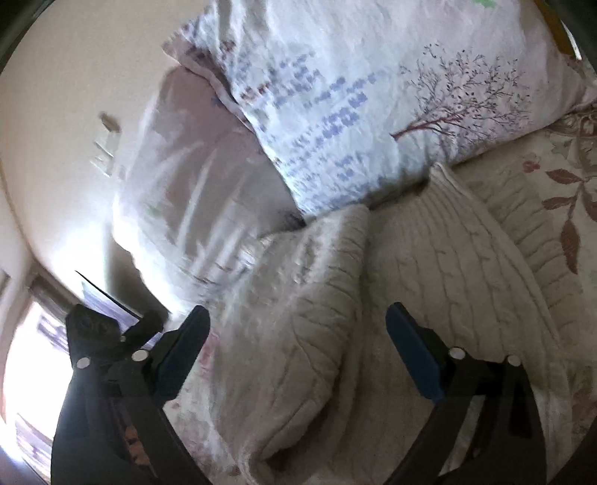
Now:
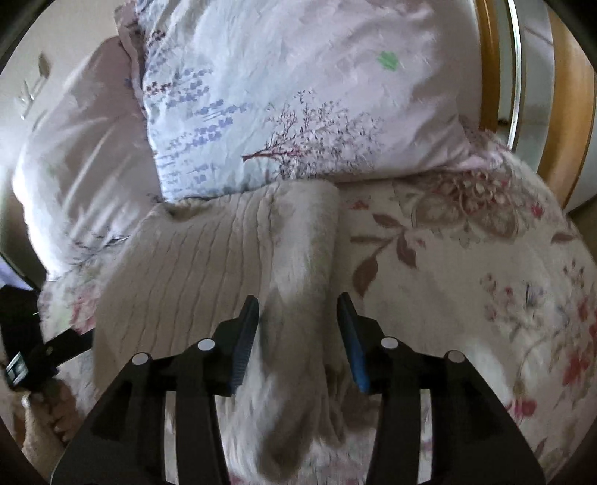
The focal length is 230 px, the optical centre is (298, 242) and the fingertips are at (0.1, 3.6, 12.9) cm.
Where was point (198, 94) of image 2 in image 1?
[309, 81]
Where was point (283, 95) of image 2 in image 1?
[411, 54]
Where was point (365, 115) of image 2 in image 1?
[500, 58]
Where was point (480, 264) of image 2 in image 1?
out of view
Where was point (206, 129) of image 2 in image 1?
[336, 115]
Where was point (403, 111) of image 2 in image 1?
[526, 46]
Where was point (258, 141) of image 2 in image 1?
[405, 111]
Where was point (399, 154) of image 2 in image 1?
[544, 96]
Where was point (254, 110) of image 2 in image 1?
[387, 78]
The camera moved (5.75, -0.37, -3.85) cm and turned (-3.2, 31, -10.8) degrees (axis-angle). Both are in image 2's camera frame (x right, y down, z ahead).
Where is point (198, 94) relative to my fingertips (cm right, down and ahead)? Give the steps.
Same point in image 1: (309, 81)
Lens distortion: too large to triangulate
Depth ≈ 19.5 cm
Right of the camera ≈ -10.9 cm
Down from the camera ≈ -16.1 cm
Offset = (right, down, depth) - fingertips = (-10.9, -16.1, 19.5) - (0.1, 3.6, 12.9) = (-11.0, -19.7, 6.6) cm
Would the fingertips close on that exact spot? no
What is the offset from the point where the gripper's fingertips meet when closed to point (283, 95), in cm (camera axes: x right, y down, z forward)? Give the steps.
Same point in image 1: (411, 54)
Lens distortion: too large to triangulate
Depth ≈ 18.4 cm
Right of the camera ≈ -1.4 cm
Down from the camera ≈ -13.8 cm
Offset = (right, down, depth) - fingertips = (-1.4, -13.8, 18.4) - (0.1, 3.6, 12.9) = (-1.5, -17.4, 5.5) cm
Would the fingertips close on that exact spot? no
